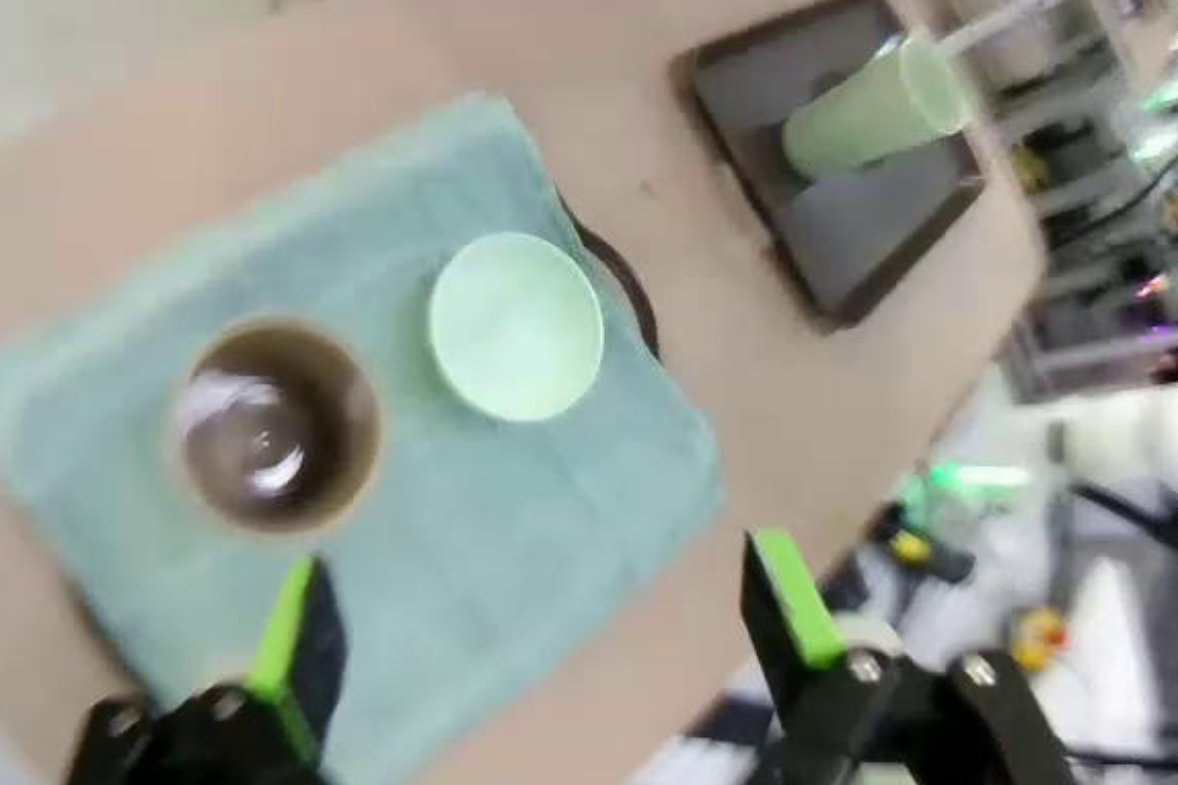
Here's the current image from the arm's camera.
If the sage green cup were knocked straight sideways toward the closer of the photo's left and right edges, which edge would it head for, left or right?
right
Which side of centre, left or right, is the only one the part of the dark tray @ (856,229) is present in?
right
Moving sideways, through which edge could the sage green cup leave the frame after the shorter trip: left or right?
right
